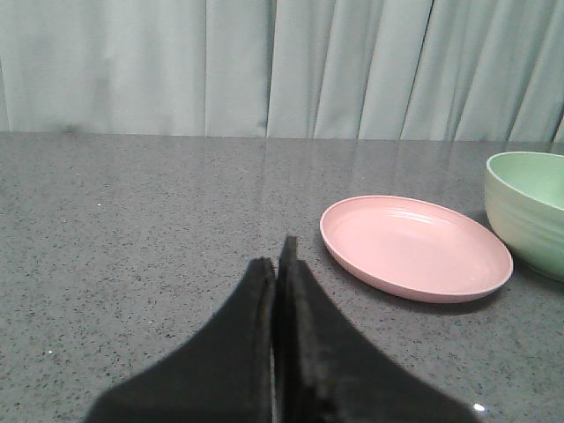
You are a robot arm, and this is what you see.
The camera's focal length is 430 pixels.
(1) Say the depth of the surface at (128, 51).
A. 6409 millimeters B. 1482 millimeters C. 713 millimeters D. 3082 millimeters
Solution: C. 713 millimeters
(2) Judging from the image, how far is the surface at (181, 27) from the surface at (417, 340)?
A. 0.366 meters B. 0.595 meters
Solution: B. 0.595 meters
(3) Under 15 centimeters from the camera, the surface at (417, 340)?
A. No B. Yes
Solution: A. No
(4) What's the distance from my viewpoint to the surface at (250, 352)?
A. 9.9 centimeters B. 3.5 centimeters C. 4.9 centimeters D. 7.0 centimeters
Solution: D. 7.0 centimeters
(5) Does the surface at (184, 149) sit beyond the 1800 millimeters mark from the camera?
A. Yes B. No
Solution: B. No
